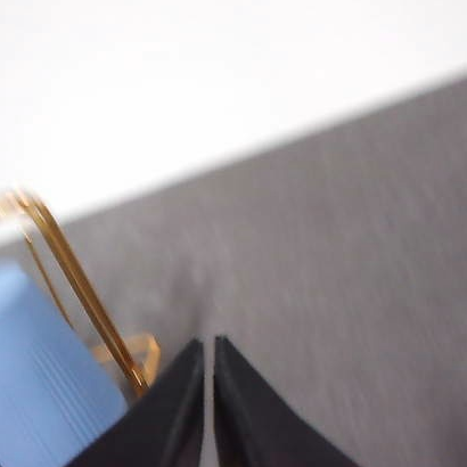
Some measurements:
The straight-line distance between the gripper tips and the blue cups at pixel (x=21, y=381) is 192 millimetres.
